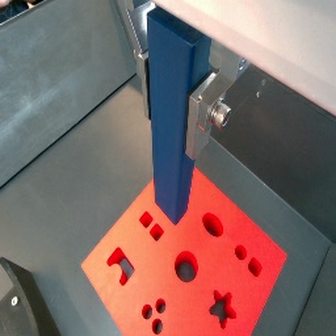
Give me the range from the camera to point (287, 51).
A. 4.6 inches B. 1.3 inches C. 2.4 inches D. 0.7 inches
C
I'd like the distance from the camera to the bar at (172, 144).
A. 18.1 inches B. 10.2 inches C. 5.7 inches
C
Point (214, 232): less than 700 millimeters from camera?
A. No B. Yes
B
